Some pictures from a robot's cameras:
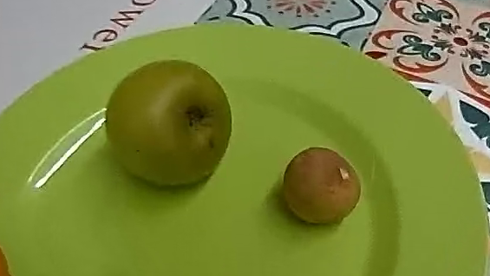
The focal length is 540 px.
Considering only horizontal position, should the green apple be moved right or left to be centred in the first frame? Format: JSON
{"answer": "right"}

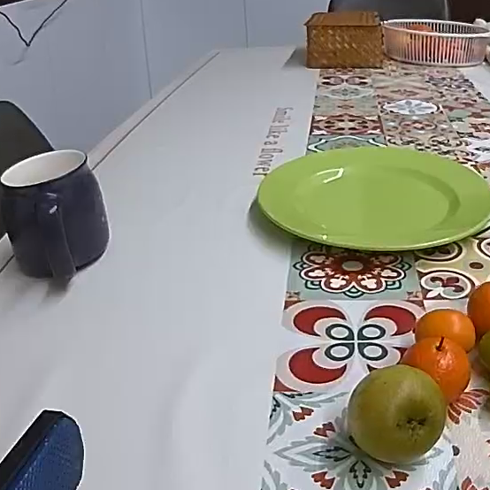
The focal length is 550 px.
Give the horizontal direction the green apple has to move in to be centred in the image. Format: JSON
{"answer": "left"}

